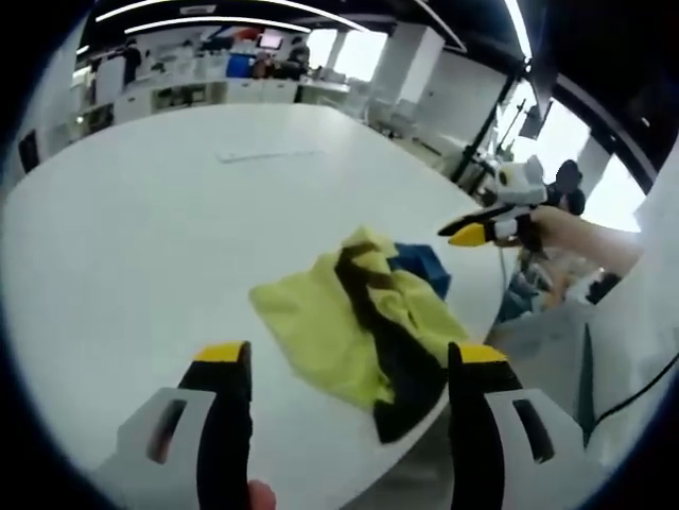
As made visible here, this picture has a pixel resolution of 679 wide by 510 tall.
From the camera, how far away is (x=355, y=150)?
664 mm

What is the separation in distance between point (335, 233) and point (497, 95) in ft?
16.599

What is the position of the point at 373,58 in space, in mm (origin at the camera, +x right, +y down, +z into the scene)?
(690, -5117, 4450)

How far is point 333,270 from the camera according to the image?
0.935ft

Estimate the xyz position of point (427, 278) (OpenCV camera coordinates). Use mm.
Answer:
(102, 39, 279)

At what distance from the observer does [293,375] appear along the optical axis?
18.7 centimetres

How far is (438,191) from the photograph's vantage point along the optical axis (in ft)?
2.116

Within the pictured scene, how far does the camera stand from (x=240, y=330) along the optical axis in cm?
20.1

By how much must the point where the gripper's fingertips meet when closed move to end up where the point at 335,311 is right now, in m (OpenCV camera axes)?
(-0.012, 0.022, 0.127)

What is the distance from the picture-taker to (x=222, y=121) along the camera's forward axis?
576 millimetres

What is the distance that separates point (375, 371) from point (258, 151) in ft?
1.679

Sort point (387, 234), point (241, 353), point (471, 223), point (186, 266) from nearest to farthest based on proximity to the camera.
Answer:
point (241, 353) < point (186, 266) < point (471, 223) < point (387, 234)

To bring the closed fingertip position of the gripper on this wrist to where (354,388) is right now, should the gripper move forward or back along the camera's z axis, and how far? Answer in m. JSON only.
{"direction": "forward", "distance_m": 0.069}

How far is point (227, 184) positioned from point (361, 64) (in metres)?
6.745

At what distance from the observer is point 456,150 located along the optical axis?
188.5 centimetres

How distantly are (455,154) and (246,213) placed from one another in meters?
2.230

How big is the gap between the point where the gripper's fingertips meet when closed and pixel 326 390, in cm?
10.6

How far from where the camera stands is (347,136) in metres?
0.750

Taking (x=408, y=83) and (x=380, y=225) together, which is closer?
(x=380, y=225)

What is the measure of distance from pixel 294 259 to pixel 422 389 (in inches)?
8.76

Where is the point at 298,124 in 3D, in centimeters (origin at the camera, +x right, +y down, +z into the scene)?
(-17.9, -44.4, 70.9)

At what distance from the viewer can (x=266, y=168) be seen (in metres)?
0.431

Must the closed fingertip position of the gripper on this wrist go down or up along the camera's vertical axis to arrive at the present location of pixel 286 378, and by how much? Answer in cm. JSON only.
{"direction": "down", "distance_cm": 7.3}

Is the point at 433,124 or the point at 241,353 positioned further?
the point at 433,124

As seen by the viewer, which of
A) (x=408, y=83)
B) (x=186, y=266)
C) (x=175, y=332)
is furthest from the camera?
(x=408, y=83)

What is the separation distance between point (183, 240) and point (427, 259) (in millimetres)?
387

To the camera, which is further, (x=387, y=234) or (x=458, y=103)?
(x=458, y=103)
